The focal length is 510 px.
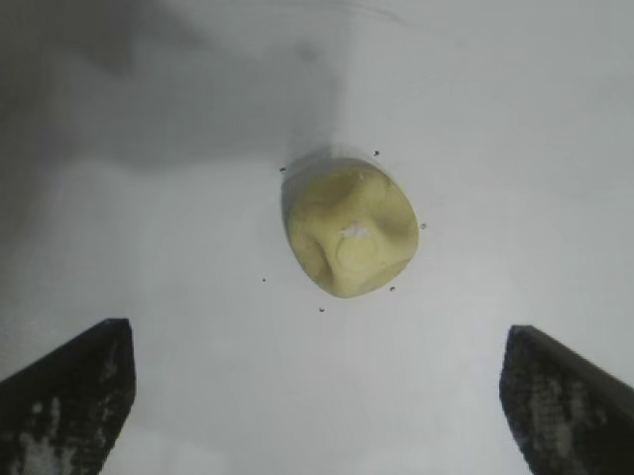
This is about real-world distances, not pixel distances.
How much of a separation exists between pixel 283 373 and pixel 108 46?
0.189m

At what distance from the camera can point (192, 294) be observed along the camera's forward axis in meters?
0.265

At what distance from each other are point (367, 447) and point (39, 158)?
0.742 ft

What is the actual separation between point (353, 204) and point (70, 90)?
0.502ft

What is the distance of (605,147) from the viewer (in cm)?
25.7

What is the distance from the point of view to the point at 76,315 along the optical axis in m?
0.266

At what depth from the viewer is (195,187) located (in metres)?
0.260

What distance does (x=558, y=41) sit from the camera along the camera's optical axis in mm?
253

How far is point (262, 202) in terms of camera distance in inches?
10.24

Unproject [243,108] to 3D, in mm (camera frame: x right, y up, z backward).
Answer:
(-39, 60, -256)

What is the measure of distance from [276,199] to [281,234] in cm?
1.8

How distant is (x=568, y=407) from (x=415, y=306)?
0.557ft

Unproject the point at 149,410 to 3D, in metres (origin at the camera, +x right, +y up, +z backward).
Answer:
(-0.090, -0.097, -0.271)

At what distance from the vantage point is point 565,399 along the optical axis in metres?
0.096

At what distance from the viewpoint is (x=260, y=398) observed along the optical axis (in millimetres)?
270

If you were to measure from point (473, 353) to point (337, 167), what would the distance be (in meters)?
0.120

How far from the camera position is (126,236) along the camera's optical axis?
0.262 metres

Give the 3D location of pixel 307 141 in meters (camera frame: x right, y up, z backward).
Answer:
(-0.006, 0.043, -0.257)
